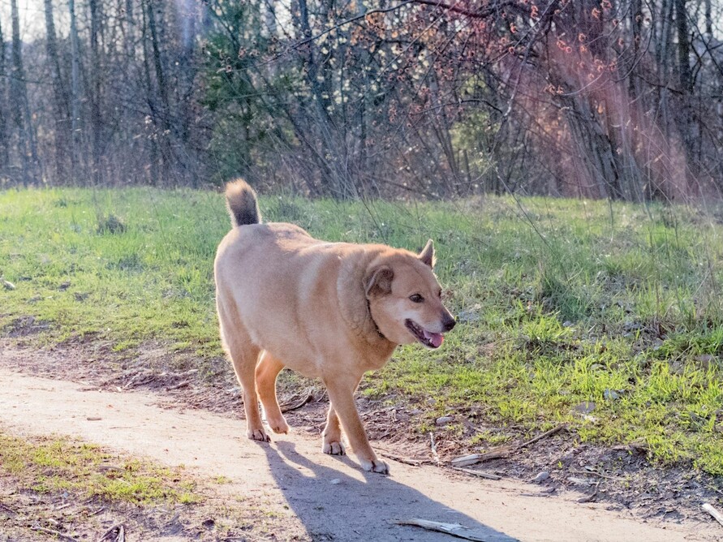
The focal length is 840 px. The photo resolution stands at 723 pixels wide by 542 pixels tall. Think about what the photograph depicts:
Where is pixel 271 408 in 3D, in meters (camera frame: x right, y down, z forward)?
(-0.57, 0.88, 5.33)

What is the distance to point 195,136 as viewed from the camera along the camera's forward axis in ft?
62.9

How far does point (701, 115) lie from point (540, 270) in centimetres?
982

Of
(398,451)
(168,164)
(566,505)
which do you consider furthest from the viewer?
(168,164)

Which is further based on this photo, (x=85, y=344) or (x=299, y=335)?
(x=85, y=344)

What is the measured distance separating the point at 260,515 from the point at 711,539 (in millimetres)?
2060

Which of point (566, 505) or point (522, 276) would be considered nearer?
point (566, 505)

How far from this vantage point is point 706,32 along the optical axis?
53.5ft

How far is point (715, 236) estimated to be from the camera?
733cm

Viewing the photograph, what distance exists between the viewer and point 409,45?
707 cm

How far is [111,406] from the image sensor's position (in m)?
5.79

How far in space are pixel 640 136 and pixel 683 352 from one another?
798 centimetres

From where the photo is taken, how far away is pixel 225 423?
5.72 m

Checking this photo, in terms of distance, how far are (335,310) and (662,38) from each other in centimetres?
1321

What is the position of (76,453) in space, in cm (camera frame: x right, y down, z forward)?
(-146, 93, 428)

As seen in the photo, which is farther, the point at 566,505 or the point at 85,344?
the point at 85,344

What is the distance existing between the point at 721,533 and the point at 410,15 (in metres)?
6.28

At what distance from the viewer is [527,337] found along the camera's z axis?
6336mm

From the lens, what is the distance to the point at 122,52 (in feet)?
78.1

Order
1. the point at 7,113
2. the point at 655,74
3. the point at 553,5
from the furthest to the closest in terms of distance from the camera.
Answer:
the point at 7,113 → the point at 655,74 → the point at 553,5

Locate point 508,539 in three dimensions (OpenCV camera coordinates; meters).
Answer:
(0.63, 1.15, 3.61)

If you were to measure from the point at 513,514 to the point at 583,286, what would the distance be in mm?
3452

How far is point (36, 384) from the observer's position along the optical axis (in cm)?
636
